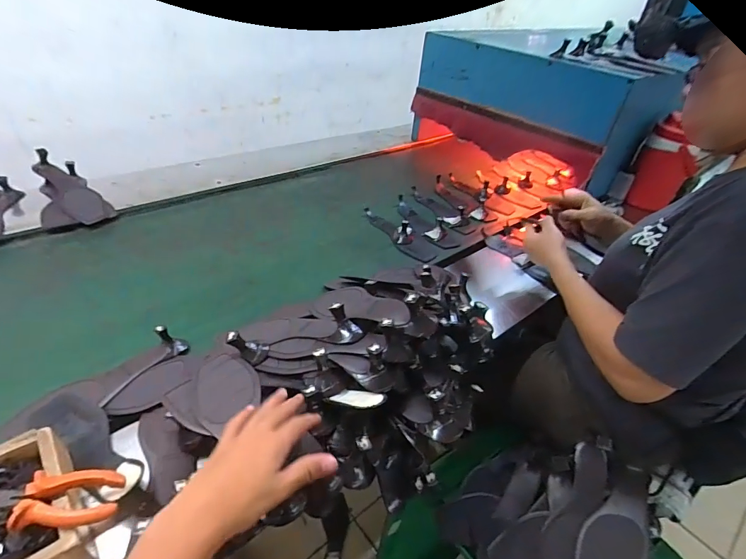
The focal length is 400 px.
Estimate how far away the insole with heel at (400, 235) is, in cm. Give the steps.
Opposite edges: (367, 207), (430, 262)
True size ≈ 20.3 cm
Size in the image = √((430 - 367)² + (262 - 207)²) = 84 px
Depth = focal length × true size / size in the image = 400 × 20.3 / 84 = 96.7 cm
